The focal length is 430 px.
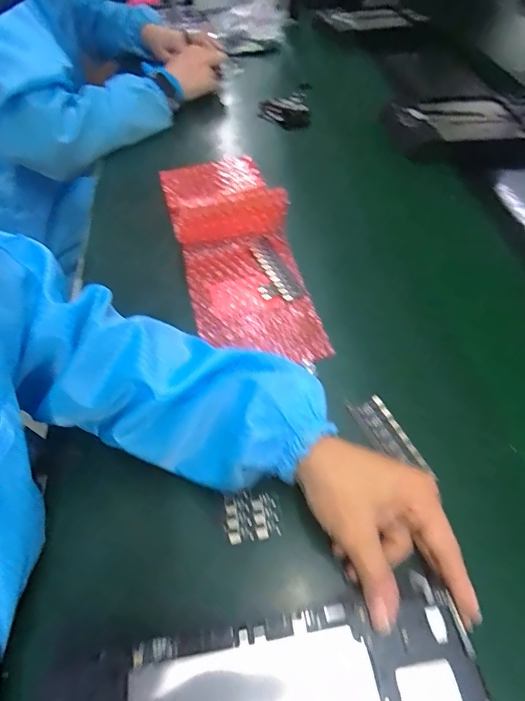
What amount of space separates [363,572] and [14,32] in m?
0.70

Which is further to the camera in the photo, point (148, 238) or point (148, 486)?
point (148, 238)

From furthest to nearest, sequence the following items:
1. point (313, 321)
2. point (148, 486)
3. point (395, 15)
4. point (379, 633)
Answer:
point (395, 15) > point (313, 321) > point (148, 486) > point (379, 633)

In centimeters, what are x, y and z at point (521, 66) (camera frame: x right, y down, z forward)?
(69.1, -75.8, 115.0)

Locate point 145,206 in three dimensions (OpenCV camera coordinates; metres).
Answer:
(-0.152, -0.186, 0.557)

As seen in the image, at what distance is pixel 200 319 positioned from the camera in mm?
436

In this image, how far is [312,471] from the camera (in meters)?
0.27

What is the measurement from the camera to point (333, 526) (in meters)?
0.27

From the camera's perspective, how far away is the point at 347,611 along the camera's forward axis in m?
0.26

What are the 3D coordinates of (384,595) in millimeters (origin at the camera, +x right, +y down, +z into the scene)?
(71, 143, 252)

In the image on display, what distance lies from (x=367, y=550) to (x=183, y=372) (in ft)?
0.54

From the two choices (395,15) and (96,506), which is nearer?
(96,506)

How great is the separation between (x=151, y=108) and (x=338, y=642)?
71.0cm

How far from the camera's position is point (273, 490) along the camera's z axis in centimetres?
32.8

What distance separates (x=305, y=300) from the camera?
0.44 meters

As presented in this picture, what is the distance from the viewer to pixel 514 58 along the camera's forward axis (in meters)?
1.17

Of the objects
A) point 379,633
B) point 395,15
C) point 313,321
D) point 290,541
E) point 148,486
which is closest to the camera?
point 379,633

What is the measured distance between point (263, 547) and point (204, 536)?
0.142 feet

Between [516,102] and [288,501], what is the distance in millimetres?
740

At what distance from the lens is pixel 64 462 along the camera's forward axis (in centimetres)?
34.7

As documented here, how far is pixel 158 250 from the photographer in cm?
51.0

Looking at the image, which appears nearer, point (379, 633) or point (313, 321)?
point (379, 633)

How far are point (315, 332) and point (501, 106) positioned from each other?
559 mm
